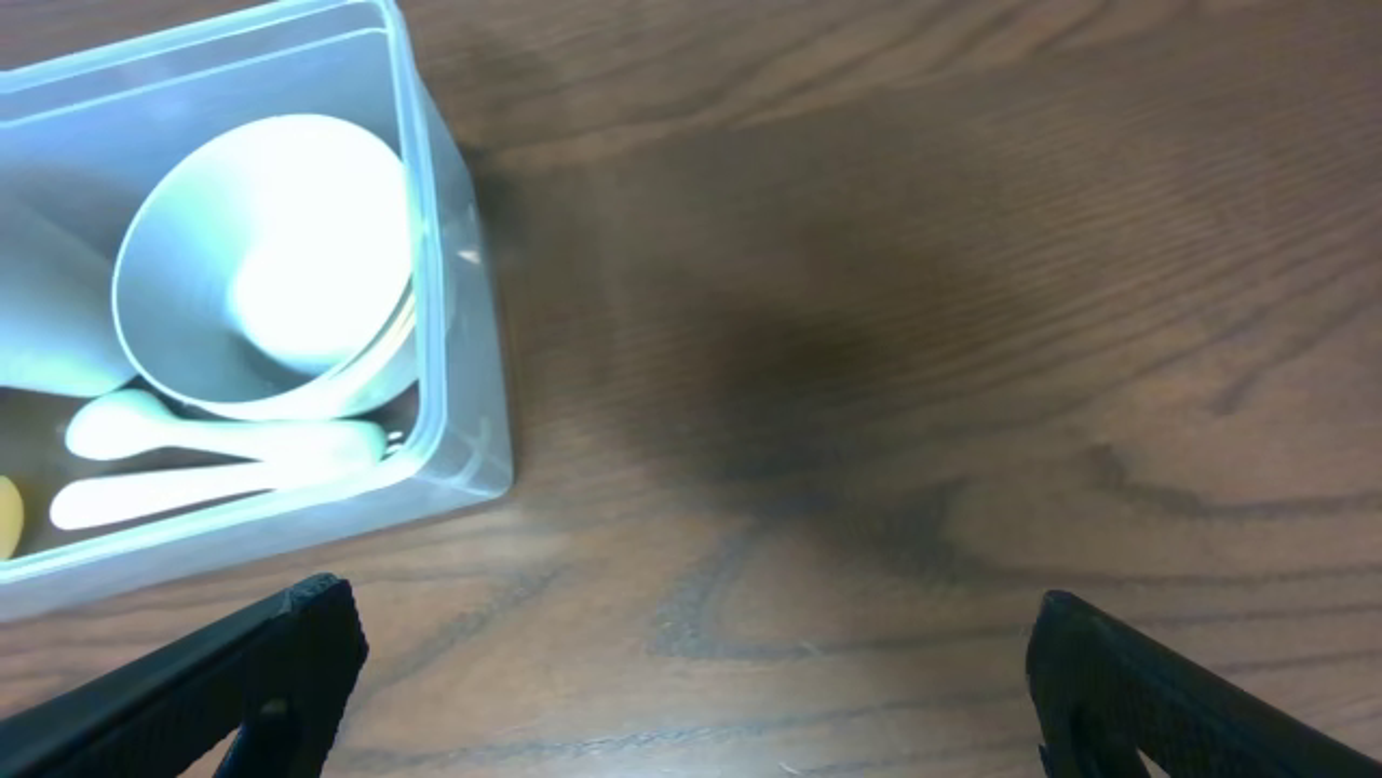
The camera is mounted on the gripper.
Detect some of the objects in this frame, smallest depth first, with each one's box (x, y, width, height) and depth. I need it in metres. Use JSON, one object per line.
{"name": "white plastic cup", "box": [0, 194, 136, 204], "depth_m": 0.270}
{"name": "clear plastic bin", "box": [0, 0, 512, 620], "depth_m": 0.270}
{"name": "white plastic spoon", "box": [50, 445, 334, 84], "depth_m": 0.291}
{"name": "white plastic spoon", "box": [65, 389, 322, 76], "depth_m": 0.294}

